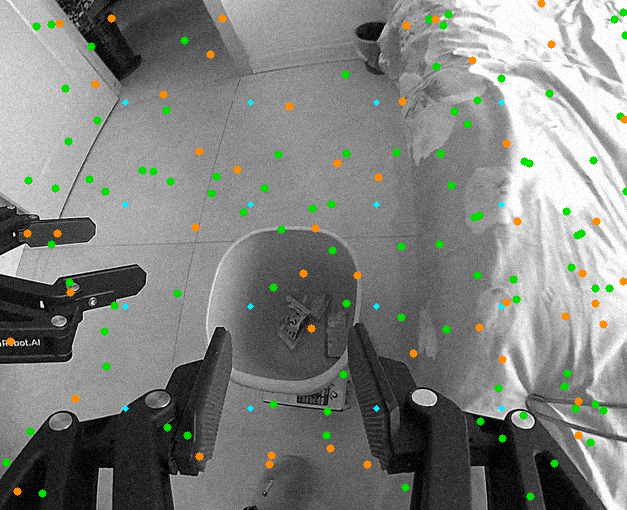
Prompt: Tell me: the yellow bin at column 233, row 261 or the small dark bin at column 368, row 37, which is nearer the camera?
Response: the yellow bin

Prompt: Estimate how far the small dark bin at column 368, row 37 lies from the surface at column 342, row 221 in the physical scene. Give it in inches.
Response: Just about 28.4 in.

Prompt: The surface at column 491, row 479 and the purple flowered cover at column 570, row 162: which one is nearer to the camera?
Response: Pretty sure it's the surface at column 491, row 479.

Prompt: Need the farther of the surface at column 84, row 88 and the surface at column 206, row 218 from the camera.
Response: The surface at column 84, row 88 sits farther back.

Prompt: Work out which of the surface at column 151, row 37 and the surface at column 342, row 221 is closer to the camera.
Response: Should be the surface at column 342, row 221.

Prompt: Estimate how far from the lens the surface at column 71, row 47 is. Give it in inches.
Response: Its depth is about 43.3 in.

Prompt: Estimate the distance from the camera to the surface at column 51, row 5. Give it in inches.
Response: Roughly 35.2 in.

